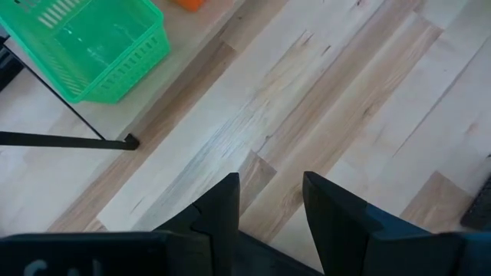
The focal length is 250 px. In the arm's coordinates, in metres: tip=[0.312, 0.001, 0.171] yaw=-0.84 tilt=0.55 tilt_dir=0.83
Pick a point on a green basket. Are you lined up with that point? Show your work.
Green basket: at (94, 42)
Where the gripper would land: (266, 188)
Offset right in the image: about -0.204 m
Offset up in the image: about 0.171 m
Image right, in the arm's axes = (cos(yaw), sin(yaw)) = (cos(-0.84), sin(-0.84)) = (0.667, -0.745)
Image up, in the arm's axes = (-sin(yaw), cos(yaw)) = (0.745, 0.667)
Move = offset right * image right + offset up * image up = -0.204 * (0.667, -0.745) + 0.171 * (0.745, 0.667) = (-0.009, 0.266) m
Goal = tip + move = (0.312, 0.001) + (-0.009, 0.266) = (0.303, 0.267) m
Distance to move = sqrt((-0.009)^2 + 0.266^2) = 0.266 m
Lined up (within 0.02 m)? 0.266 >= 0.02, so no
